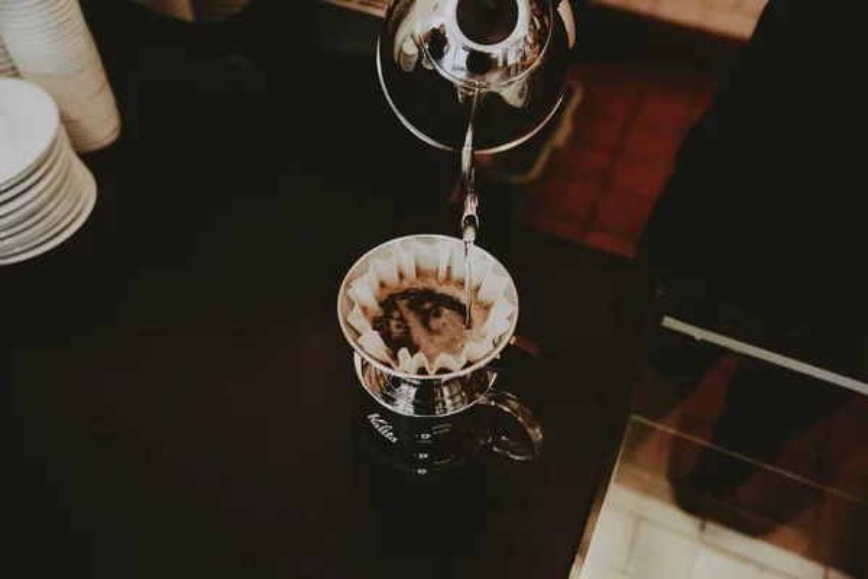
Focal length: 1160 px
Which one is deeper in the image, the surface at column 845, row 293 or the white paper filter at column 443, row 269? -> surface at column 845, row 293
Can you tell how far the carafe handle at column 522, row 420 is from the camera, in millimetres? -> 716
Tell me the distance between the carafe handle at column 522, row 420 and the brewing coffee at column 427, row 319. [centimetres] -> 8.7
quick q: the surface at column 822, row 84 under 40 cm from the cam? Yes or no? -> no
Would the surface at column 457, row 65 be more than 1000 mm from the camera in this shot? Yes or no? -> no
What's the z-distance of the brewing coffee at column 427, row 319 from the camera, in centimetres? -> 72.4
